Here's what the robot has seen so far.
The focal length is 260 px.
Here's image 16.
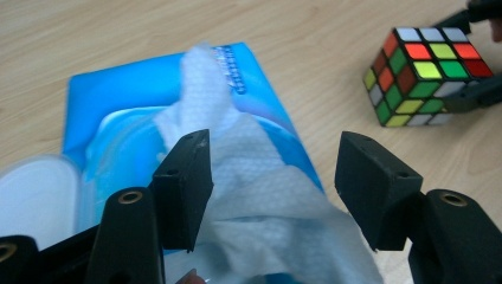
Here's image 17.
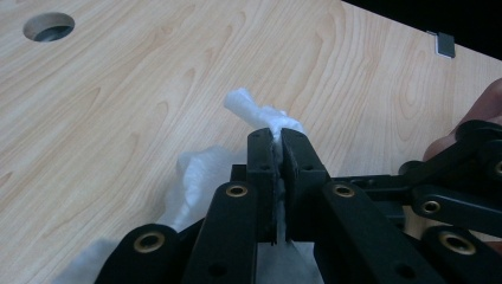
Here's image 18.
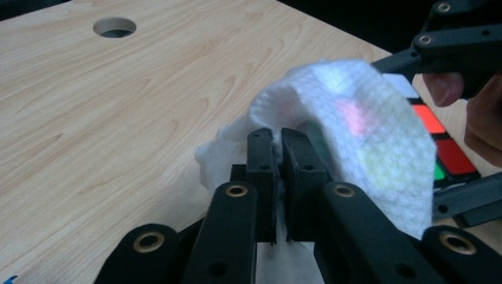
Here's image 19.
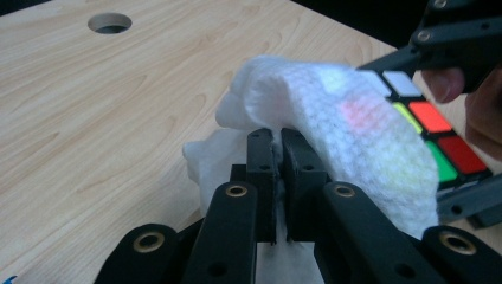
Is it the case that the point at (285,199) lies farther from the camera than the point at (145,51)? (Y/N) N
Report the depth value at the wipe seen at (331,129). 83 mm
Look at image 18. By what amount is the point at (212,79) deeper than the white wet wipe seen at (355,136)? 187 mm
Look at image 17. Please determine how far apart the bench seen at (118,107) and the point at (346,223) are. 235 mm
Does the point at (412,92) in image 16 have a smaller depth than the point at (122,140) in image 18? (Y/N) Y
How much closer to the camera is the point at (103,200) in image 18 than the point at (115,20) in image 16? 91 mm
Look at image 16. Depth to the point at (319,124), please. 217 mm
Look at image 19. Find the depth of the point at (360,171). 80 mm
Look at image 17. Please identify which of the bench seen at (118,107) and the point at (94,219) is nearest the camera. the point at (94,219)
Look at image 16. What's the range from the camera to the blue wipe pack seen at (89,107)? 143 mm
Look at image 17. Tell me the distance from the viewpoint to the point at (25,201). 189 mm
